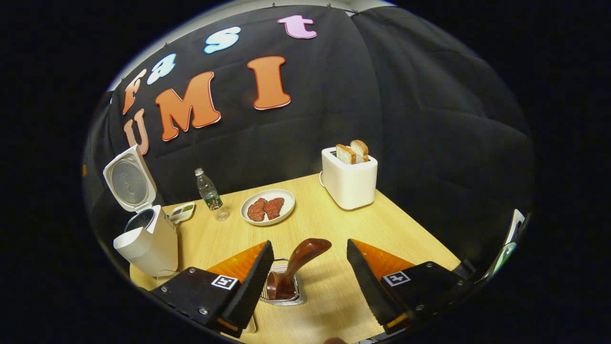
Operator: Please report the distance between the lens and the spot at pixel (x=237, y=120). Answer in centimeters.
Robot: 56.9
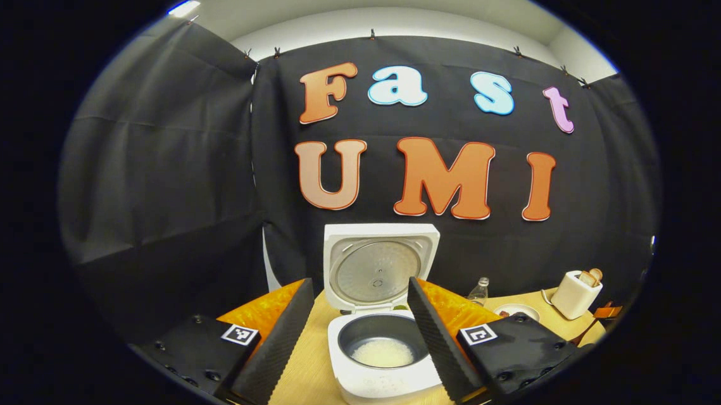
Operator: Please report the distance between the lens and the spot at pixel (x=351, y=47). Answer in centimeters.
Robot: 70.0
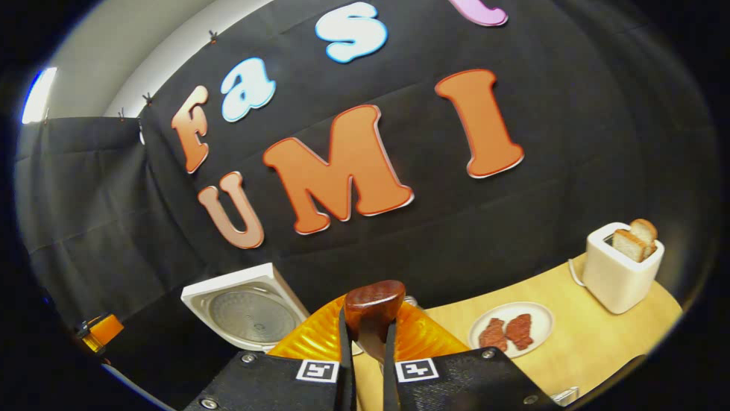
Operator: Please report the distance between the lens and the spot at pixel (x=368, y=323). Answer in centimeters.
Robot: 10.9
